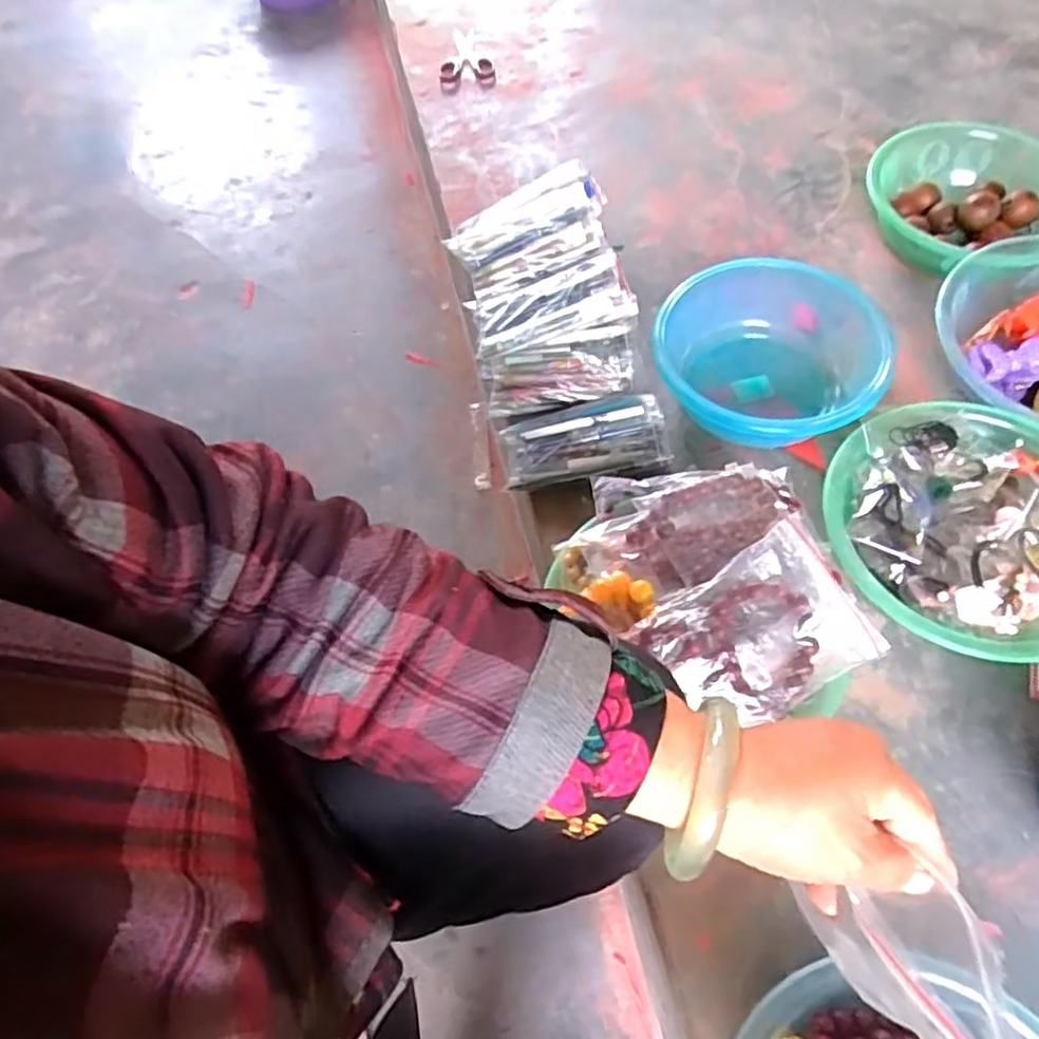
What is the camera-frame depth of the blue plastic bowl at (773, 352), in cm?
70.1
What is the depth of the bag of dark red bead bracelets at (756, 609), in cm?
49.6
